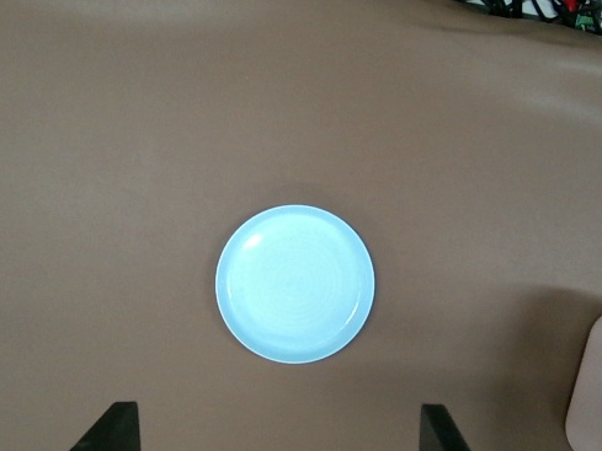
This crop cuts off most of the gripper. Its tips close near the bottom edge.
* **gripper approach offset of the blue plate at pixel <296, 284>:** 40.8 cm
